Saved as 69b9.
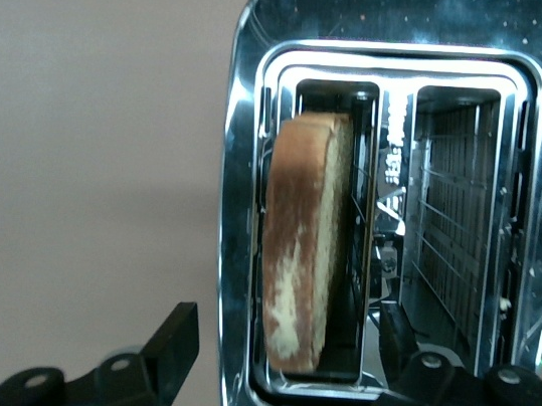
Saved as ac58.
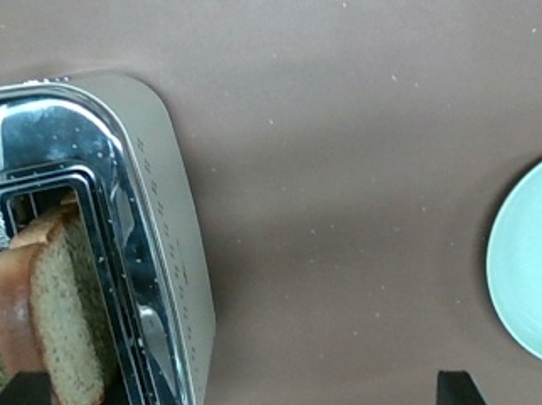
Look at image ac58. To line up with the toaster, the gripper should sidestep left.
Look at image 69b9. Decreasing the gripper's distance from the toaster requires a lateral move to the right.
